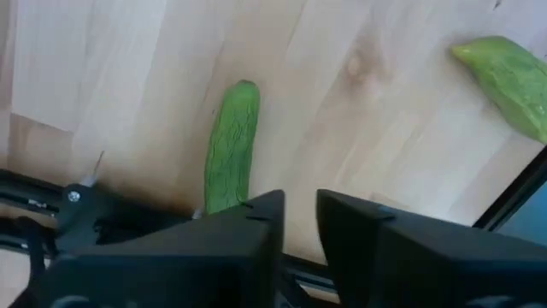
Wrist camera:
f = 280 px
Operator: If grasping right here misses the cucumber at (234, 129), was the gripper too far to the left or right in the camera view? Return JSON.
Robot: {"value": "right"}
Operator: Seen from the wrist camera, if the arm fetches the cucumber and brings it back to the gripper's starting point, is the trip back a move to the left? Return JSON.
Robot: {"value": "no"}
